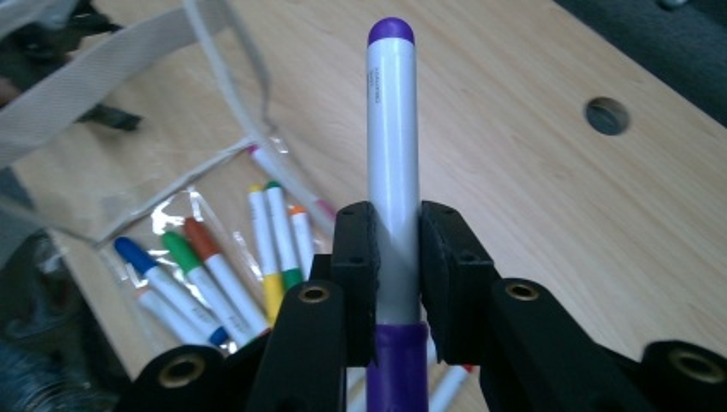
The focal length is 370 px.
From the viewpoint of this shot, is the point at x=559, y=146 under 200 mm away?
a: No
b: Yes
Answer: a
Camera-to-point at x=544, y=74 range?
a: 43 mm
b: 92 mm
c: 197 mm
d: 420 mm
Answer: d
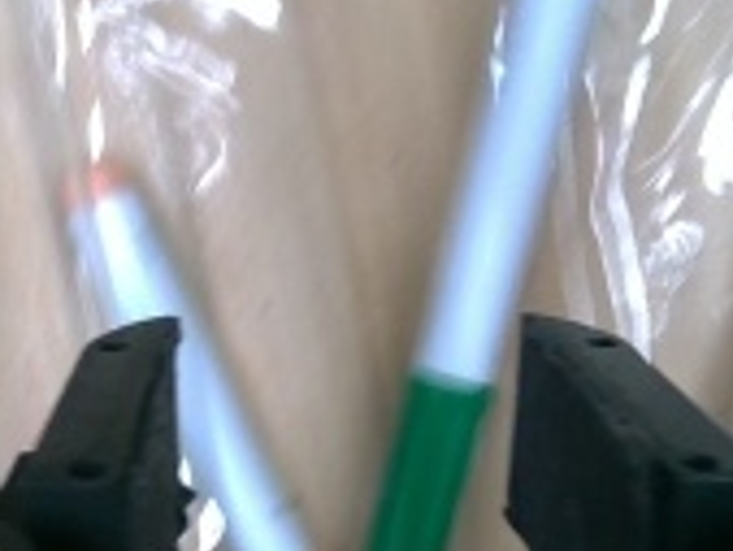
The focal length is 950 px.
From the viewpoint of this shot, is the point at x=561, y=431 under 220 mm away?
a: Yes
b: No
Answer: a
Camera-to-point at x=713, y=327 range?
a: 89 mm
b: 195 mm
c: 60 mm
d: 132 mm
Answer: b
